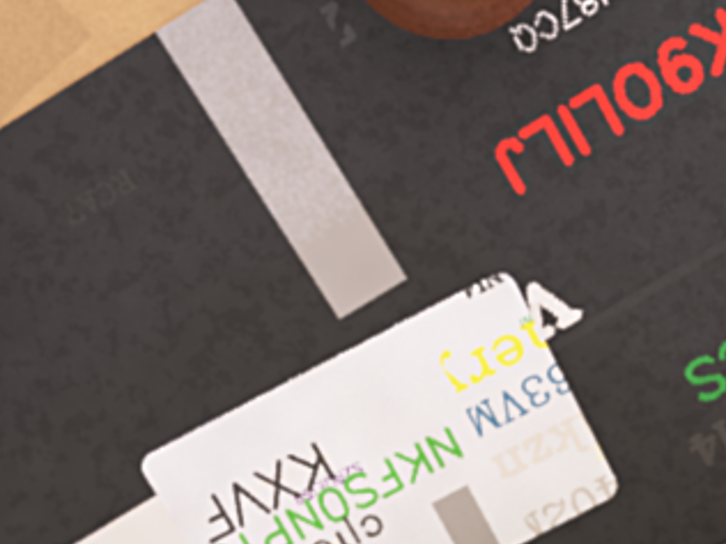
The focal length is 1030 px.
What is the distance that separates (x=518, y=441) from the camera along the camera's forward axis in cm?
21.2

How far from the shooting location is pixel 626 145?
8.08 inches

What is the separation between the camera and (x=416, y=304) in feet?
0.693

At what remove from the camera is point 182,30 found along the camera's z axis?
0.686 ft

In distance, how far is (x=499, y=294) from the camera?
0.209 meters

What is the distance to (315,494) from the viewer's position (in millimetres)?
215
